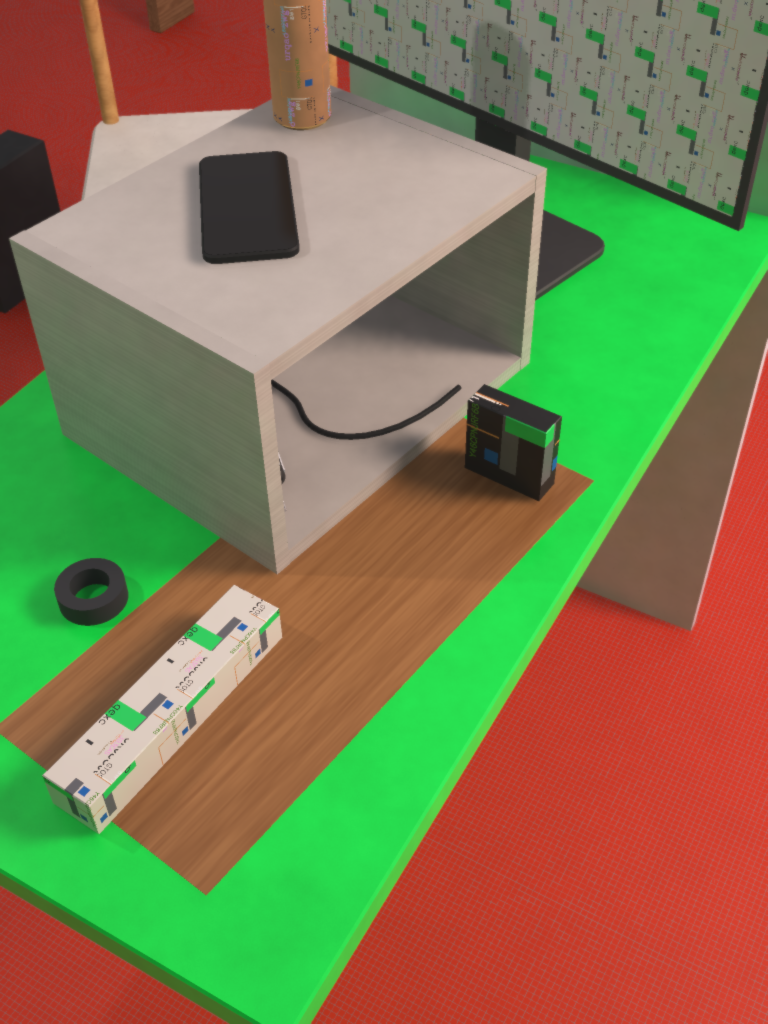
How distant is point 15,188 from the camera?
2.37m

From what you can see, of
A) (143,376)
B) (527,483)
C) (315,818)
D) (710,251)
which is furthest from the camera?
(710,251)

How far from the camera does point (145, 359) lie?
0.93 m

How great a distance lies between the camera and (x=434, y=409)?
1107mm

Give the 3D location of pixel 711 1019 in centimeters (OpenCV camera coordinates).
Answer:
(39.2, 60.8, 144.5)

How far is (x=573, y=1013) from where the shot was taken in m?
1.45

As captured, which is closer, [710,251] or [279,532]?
[279,532]

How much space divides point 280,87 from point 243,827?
633 mm

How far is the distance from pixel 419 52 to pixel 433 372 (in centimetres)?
35.5

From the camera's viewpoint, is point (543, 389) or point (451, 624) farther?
point (543, 389)

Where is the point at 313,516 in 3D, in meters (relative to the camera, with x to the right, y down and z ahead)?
(-0.059, 0.004, 1.016)

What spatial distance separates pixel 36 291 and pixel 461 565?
41.5 centimetres

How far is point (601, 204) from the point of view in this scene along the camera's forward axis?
1.39m

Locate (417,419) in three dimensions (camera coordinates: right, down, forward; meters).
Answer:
(0.030, -0.084, 1.097)

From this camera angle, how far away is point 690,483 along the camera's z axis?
65.80 inches

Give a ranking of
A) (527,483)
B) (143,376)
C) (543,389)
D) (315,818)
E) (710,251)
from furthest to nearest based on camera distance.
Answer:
(710,251), (543,389), (527,483), (143,376), (315,818)

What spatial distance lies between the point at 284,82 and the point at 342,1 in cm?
29.3

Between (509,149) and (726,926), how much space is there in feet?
3.25

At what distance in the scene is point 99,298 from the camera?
926mm

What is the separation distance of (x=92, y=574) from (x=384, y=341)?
38.2 centimetres

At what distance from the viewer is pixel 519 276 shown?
3.621 ft

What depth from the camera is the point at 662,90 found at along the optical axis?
3.480 feet

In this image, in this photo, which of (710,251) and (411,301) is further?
(710,251)
